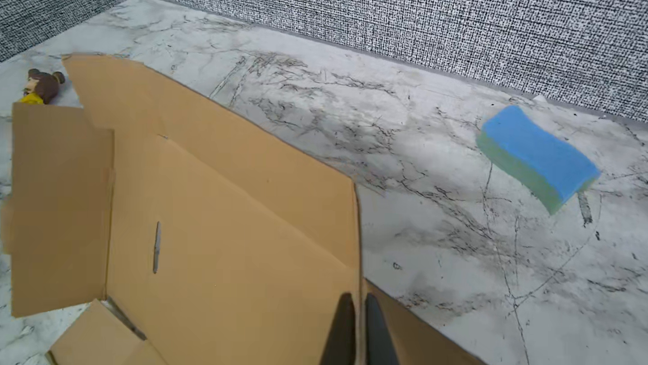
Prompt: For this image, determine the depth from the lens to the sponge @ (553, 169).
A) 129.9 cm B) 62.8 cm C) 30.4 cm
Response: C) 30.4 cm

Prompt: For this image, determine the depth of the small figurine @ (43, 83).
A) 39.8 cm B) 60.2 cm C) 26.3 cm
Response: A) 39.8 cm

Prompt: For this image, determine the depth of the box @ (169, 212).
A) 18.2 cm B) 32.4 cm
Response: A) 18.2 cm

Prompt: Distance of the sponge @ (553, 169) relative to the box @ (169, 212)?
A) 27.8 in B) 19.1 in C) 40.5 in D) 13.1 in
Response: D) 13.1 in

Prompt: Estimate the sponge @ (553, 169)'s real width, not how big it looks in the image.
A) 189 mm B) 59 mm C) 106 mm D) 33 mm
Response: B) 59 mm

